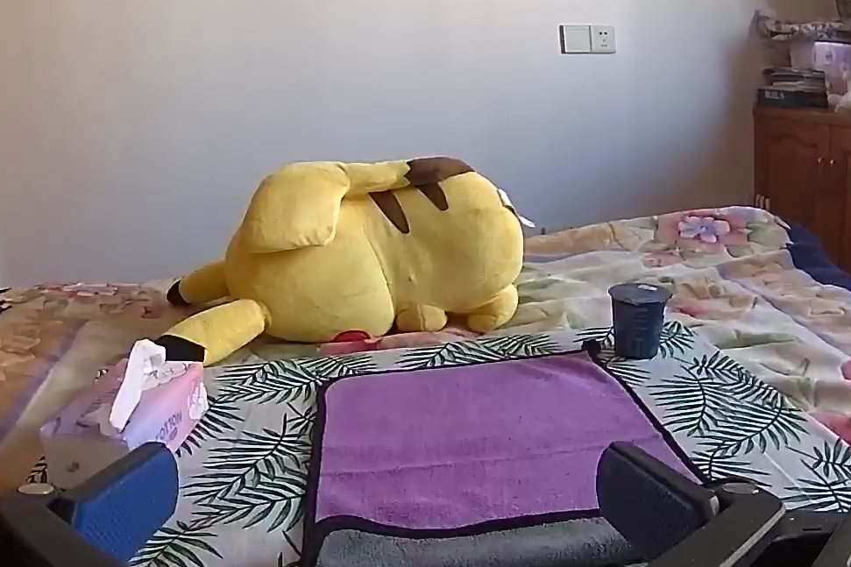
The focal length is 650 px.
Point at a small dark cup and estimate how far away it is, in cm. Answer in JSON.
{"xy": [640, 315], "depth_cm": 64.4}
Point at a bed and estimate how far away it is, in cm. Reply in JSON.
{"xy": [824, 320], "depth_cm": 74.3}
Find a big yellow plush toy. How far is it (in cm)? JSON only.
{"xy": [376, 251], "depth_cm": 82.3}
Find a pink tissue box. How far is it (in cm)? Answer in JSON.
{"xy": [146, 407], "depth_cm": 50.2}
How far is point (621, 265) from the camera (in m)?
1.02
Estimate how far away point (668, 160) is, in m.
1.88
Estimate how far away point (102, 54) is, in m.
1.67
